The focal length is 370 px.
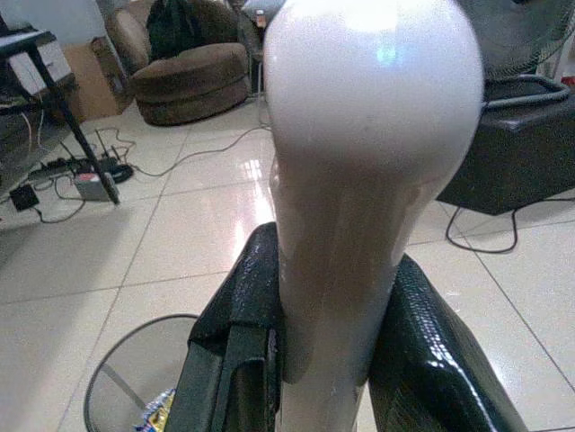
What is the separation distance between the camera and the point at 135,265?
1.14 metres

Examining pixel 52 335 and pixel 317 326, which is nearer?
pixel 317 326

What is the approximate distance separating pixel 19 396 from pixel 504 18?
1462mm

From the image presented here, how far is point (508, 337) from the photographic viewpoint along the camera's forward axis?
782 millimetres

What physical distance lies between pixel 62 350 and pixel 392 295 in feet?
3.57

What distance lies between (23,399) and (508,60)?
4.747 ft

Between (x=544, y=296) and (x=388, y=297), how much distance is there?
0.98 metres

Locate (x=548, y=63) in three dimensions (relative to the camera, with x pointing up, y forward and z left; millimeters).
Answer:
(538, 1281, -909)

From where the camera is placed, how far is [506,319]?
815 mm

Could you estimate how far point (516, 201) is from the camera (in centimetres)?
105.8

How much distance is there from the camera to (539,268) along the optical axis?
0.90 metres

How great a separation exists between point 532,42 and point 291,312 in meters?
1.17

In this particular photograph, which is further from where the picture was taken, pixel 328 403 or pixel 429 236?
pixel 429 236

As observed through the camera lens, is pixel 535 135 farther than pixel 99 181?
No

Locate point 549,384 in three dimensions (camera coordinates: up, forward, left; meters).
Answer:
(-0.321, 0.701, -0.497)

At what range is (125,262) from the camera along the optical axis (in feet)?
3.81

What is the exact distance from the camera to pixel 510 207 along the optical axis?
106.7 cm

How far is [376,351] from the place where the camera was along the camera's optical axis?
7.0 centimetres

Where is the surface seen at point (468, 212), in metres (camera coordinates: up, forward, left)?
(0.011, 1.098, -0.536)

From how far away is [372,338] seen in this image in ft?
0.22

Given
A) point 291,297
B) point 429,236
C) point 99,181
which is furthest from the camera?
point 99,181

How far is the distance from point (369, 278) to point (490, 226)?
1128mm

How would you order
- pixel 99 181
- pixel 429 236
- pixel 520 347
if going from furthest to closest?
1. pixel 99 181
2. pixel 429 236
3. pixel 520 347
